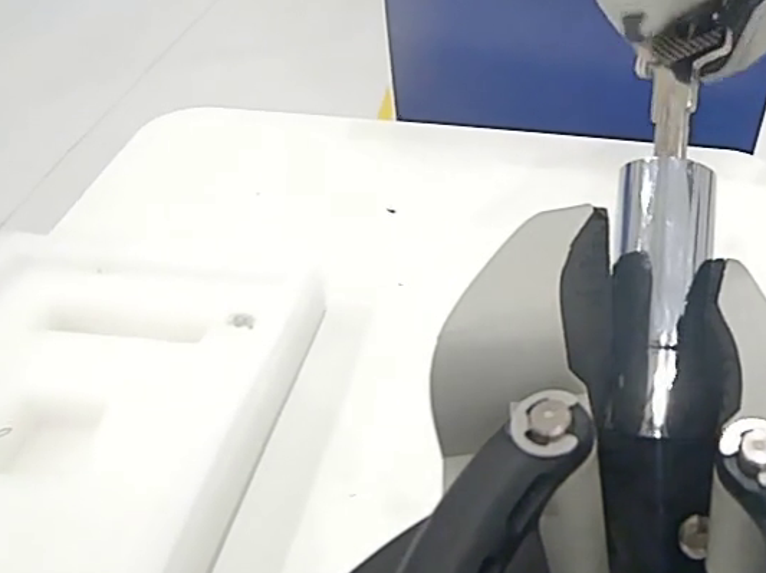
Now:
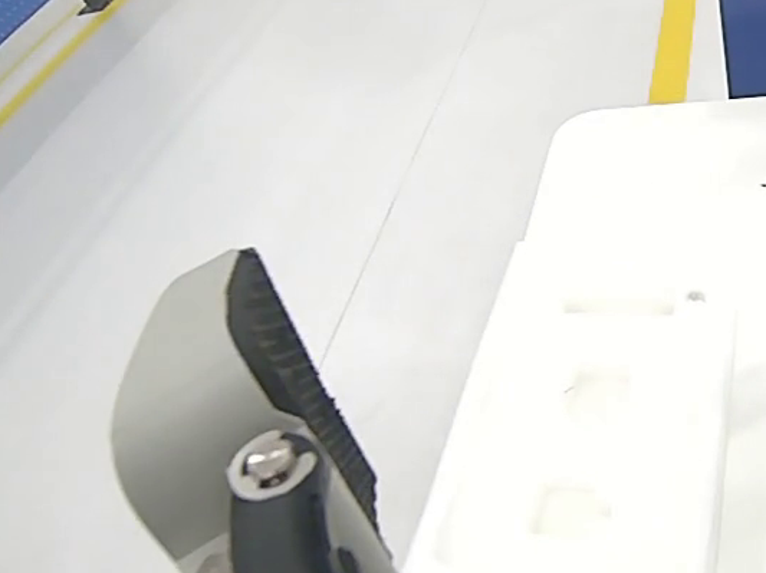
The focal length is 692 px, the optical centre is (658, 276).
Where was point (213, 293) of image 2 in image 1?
out of view
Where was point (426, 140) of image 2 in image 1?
[69, 161]
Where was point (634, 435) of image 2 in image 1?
[71, 501]
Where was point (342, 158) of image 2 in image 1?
out of view
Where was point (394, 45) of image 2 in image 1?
[62, 52]
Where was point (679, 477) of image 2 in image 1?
[114, 564]
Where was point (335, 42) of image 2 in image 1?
out of view
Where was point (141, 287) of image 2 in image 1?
out of view
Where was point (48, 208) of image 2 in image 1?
out of view
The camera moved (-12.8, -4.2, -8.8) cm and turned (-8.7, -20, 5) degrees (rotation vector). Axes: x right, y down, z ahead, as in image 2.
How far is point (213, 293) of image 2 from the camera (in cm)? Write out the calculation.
Same point in image 1: out of view, so can't triangulate
Estimated depth: about 9.7 cm
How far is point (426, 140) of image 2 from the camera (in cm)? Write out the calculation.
Same point in image 1: (69, 161)
Lens distortion: too large to triangulate
Estimated depth: about 186.7 cm
